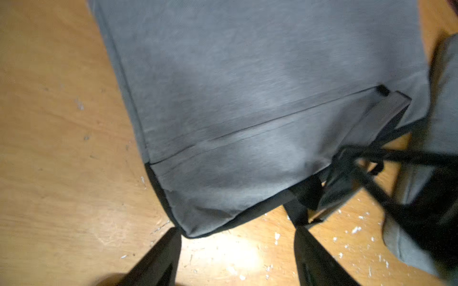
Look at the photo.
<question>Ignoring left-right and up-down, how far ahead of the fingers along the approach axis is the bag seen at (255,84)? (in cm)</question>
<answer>9.9 cm or so.</answer>
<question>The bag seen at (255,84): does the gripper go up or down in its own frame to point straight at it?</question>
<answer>Move the gripper up.</answer>
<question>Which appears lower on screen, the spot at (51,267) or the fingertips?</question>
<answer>In the image, the spot at (51,267) appears lower than the fingertips.</answer>
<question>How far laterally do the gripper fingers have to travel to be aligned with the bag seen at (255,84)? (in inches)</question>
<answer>About 1.0 in to the right, I think.</answer>
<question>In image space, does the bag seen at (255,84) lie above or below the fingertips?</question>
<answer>In the shot, the bag seen at (255,84) is above the fingertips.</answer>
